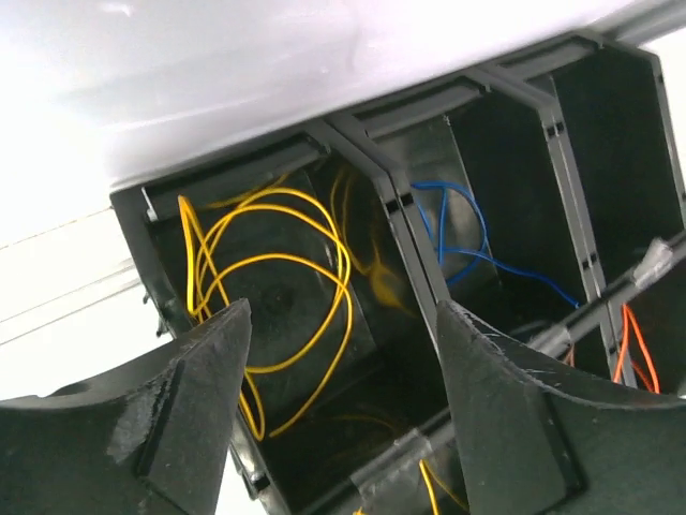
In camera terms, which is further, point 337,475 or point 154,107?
point 337,475

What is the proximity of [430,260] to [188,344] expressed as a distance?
0.467 feet

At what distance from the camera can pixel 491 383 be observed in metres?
0.097

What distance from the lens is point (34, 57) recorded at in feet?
0.204

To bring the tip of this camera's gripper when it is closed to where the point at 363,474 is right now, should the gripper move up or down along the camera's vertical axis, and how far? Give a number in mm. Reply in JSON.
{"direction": "down", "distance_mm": 88}

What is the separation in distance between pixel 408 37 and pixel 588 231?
0.197 meters

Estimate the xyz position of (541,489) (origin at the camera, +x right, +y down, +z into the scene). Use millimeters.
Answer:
(35, 41, 73)

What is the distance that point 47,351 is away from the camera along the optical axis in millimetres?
215

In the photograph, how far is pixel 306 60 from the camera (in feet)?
0.391

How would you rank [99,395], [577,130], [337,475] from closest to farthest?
[99,395] < [337,475] < [577,130]

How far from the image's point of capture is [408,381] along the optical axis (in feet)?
0.876

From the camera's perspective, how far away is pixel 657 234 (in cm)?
33.4

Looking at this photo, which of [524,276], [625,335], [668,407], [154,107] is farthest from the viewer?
[524,276]

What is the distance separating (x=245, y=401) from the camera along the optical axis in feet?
0.817

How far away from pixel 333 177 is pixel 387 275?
2.47 inches

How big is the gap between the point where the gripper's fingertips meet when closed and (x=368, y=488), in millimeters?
108

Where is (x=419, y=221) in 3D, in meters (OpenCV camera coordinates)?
(0.037, -0.020, 0.214)

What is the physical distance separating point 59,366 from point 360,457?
165 mm

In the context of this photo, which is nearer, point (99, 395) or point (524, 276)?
point (99, 395)

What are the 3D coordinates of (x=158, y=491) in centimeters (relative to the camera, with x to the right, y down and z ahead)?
(-3.6, 4.4, 8.0)

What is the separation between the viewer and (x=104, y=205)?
221 millimetres

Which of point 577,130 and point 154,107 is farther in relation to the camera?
point 577,130

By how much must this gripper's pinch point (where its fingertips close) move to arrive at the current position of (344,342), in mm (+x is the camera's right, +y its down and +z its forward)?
(0, 37, 132)

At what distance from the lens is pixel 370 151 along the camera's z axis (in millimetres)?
218

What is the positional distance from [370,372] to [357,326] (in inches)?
1.38

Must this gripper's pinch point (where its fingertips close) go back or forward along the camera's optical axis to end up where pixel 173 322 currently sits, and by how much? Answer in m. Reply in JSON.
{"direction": "forward", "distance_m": 0.019}

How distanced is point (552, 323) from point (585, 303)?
1.11 inches
